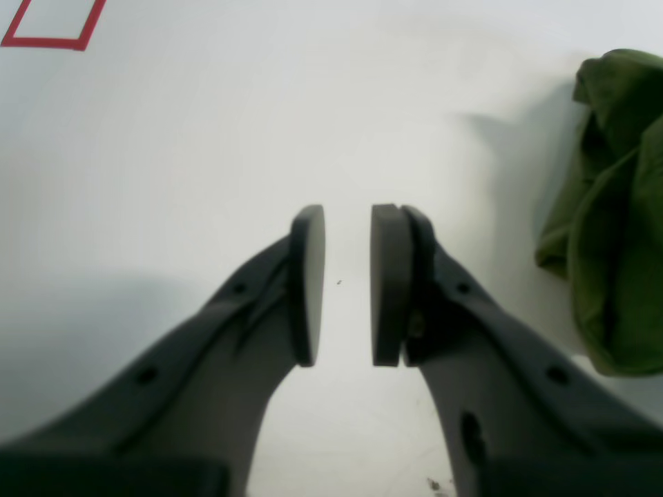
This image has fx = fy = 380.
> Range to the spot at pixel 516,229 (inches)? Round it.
Around 8 inches.
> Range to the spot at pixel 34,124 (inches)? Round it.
Around 12 inches.
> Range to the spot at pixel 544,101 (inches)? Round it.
Around 9 inches.
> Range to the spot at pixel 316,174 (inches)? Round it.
Around 10 inches.
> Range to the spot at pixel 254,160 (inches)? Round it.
Around 10 inches.
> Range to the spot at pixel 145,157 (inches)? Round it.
Around 11 inches.
